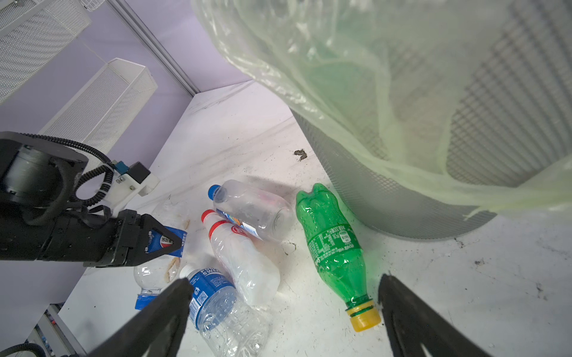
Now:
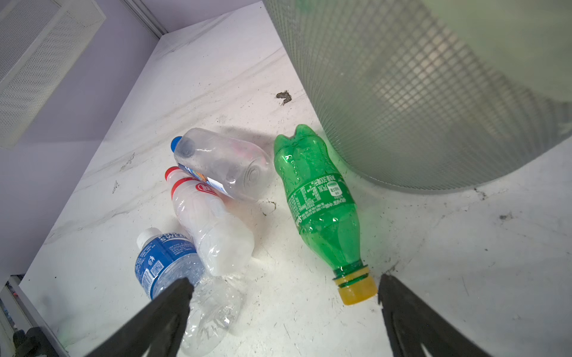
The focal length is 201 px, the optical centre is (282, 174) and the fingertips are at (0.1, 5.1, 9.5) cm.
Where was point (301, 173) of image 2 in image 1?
[319, 222]
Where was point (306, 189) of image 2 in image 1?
[323, 236]
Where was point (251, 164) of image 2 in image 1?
[277, 213]
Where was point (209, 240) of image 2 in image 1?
[247, 275]
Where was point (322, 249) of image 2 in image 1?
[336, 285]
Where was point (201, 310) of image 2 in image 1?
[236, 338]
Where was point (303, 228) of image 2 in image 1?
[321, 267]
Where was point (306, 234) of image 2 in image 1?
[324, 272]
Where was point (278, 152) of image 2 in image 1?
[299, 203]
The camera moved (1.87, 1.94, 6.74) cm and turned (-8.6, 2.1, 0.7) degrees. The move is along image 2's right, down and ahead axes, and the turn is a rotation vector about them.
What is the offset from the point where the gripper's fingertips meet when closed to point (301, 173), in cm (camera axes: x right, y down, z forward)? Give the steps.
In image 1: (319, 222)
Lens distortion: small, but non-square pixels can throw off triangulation
Depth by eye ≈ 19.2 cm
Right of the camera = (x - centre x) · depth / focal length = (301 - 282) · 19.2 / 201 = 1.8 cm
Down from the camera = (y - centre y) · depth / focal length = (173 - 174) · 19.2 / 201 = -0.1 cm
From the fingertips = (right, down, depth) - fingertips = (1.8, -0.1, 19.2) - (0.1, 5.1, 9.5) = (1.7, -5.2, 9.7) cm
Between the fingers? no
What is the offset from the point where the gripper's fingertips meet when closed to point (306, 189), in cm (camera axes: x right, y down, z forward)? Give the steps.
In image 1: (323, 236)
Lens distortion: small, but non-square pixels can throw off triangulation
Depth by eye ≈ 18.1 cm
Right of the camera = (x - centre x) · depth / focal length = (306 - 282) · 18.1 / 201 = 2.2 cm
Down from the camera = (y - centre y) · depth / focal length = (189 - 174) · 18.1 / 201 = 1.4 cm
From the fingertips = (right, down, depth) - fingertips = (2.2, 1.4, 18.1) - (0.1, 5.1, 9.5) = (2.1, -3.7, 8.6) cm
Between the fingers? no
